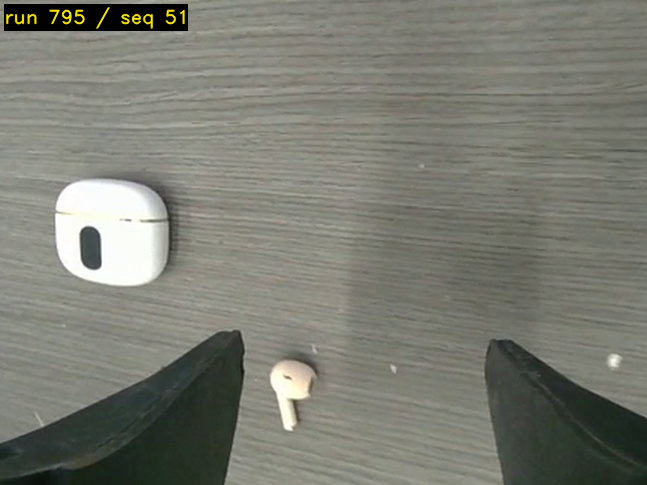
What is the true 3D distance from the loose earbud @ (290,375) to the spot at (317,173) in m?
0.080 metres.
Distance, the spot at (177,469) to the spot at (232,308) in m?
0.152 metres.
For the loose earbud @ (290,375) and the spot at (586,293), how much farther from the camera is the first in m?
0.039 metres.
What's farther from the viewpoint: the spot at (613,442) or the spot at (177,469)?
The spot at (177,469).
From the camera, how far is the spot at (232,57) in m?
0.243 metres.
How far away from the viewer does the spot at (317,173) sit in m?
0.231 metres.
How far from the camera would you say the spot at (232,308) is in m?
0.253 metres.
